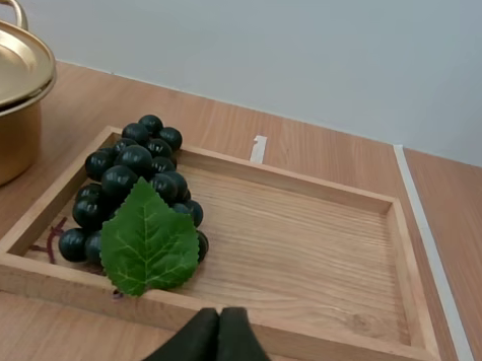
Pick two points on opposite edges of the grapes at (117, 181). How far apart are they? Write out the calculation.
Actual size ≈ 1.9 cm
Edges: (107, 194), (128, 168)
Size in the image = √((128 − 107)² + (194 − 168)²) = 33 px
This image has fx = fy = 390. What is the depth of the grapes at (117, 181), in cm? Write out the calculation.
Depth = focal length × actual size ÷ size in the image = 390 × 1.9 ÷ 33 = 22.5 cm
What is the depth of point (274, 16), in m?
0.40
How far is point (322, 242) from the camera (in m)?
0.30
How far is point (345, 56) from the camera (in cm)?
42.2
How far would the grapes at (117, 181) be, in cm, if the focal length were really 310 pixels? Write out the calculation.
Depth = focal length × actual size ÷ size in the image = 310 × 1.9 ÷ 33 = 17.8 cm
